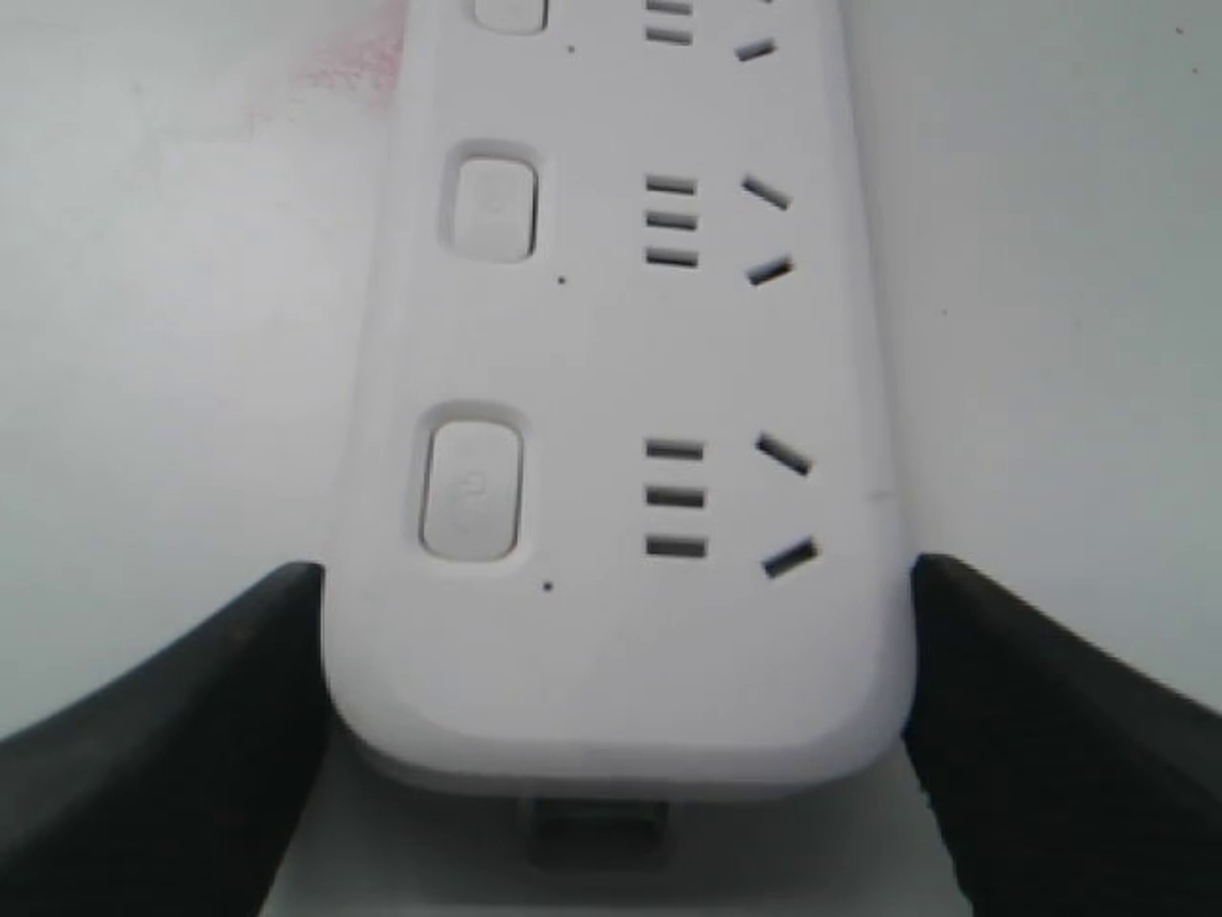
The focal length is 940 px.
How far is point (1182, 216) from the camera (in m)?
0.187
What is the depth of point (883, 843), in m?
0.128
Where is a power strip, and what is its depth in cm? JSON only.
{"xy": [617, 577], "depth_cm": 10.3}
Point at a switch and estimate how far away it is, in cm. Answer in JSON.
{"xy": [478, 453], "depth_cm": 10.8}
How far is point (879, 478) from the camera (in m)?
0.114
